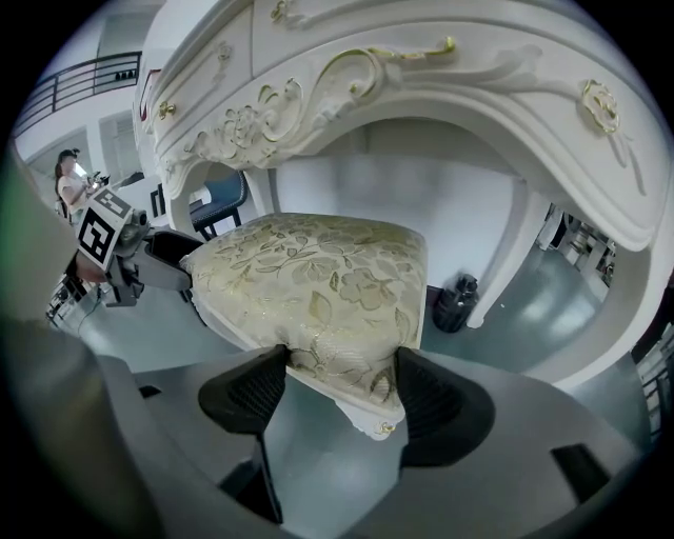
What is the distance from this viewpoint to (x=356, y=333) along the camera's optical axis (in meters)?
0.08

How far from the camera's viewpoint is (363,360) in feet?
0.25

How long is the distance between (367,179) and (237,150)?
1.356 feet

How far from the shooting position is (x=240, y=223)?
0.61 m

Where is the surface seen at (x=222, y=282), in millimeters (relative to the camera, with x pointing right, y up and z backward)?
(-94, -10, -110)

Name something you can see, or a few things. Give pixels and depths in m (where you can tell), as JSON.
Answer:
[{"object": "gold-patterned stool", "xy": [317, 275], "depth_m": 0.110}, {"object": "white dressing table", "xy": [420, 85]}]

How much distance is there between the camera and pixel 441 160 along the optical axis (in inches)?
13.08

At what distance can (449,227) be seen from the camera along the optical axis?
1.421 feet

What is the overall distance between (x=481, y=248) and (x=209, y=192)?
1.28 m

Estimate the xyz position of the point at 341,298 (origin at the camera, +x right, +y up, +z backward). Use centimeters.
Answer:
(0.1, -1.8, -9.9)

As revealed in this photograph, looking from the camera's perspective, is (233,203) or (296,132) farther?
(233,203)

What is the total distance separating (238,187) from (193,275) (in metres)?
0.63

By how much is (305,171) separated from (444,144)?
1.481 feet

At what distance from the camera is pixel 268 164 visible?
0.13 m

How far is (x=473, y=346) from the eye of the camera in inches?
17.58

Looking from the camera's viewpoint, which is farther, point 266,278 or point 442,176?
point 442,176

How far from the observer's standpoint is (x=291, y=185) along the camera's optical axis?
1.904 ft

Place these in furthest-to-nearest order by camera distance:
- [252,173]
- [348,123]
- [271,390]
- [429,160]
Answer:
[252,173] > [429,160] > [348,123] > [271,390]
